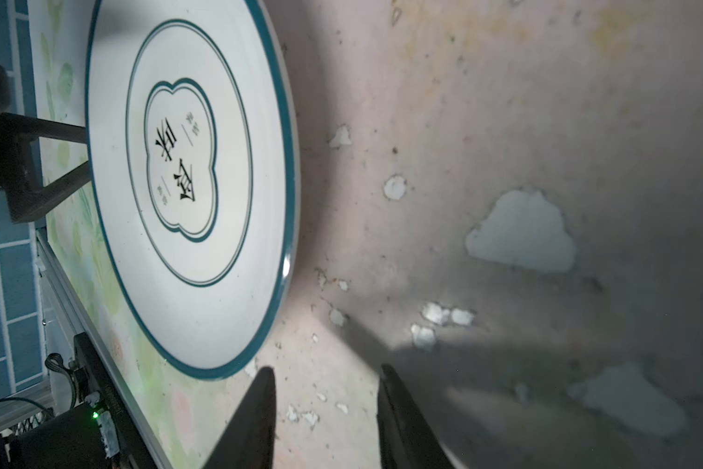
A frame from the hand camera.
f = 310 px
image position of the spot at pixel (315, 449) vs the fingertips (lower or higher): Lower
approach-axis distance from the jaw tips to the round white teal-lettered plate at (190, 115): 0.076 m
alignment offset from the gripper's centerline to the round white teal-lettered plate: Left 0.056 m, then up 0.056 m
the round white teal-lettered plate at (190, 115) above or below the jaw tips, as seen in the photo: Above
